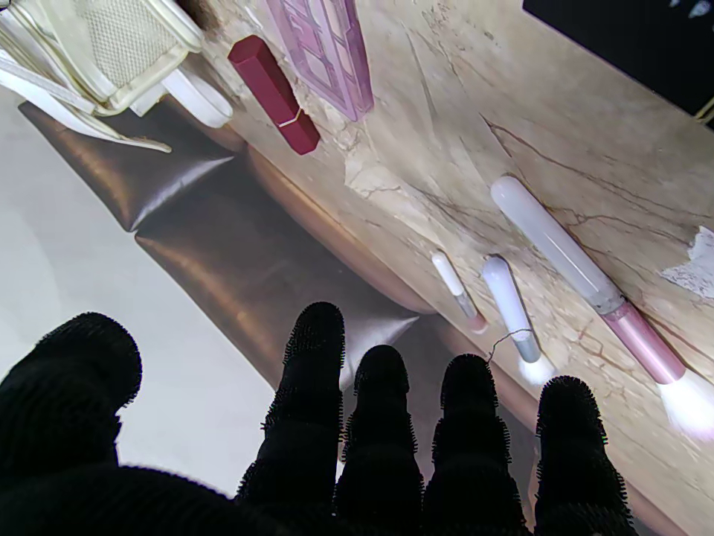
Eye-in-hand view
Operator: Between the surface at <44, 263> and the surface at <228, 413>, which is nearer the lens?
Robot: The surface at <228, 413>.
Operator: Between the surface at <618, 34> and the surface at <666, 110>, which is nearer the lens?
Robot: The surface at <618, 34>.
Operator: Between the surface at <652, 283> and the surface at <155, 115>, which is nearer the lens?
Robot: The surface at <652, 283>.
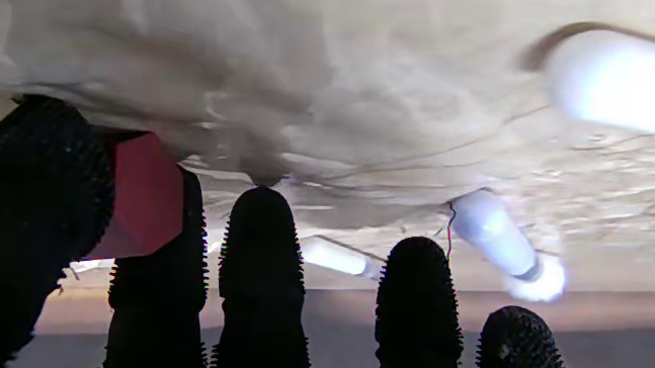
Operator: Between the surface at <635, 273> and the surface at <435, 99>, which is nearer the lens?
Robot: The surface at <435, 99>.
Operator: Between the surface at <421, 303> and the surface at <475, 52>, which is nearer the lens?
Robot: The surface at <475, 52>.
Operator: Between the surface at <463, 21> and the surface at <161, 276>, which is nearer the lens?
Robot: The surface at <463, 21>.
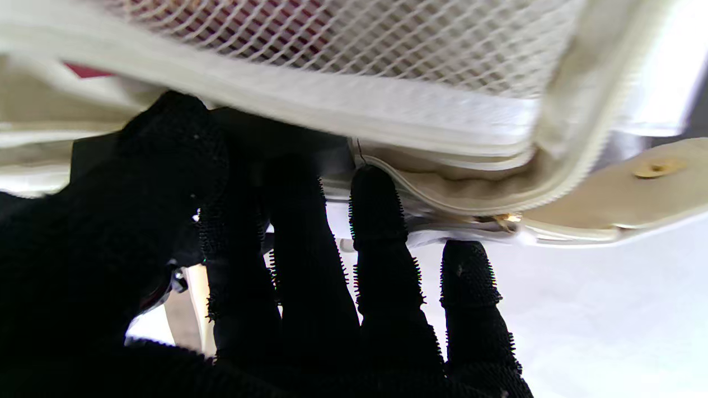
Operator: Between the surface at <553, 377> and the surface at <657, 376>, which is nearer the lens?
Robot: The surface at <657, 376>.
